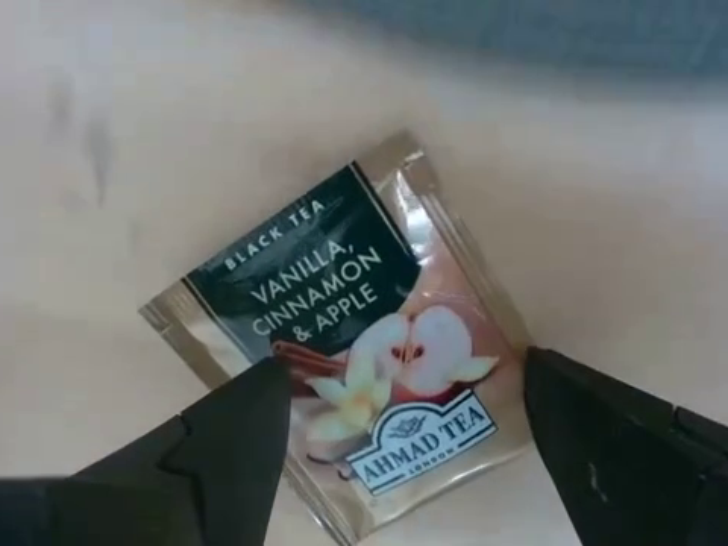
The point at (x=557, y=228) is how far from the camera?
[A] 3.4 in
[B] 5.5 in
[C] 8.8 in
A
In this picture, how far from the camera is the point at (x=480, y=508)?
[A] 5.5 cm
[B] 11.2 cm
B
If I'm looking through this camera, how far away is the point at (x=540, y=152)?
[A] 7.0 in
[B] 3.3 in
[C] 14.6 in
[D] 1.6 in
B
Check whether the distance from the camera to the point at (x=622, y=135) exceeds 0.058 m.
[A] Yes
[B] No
A
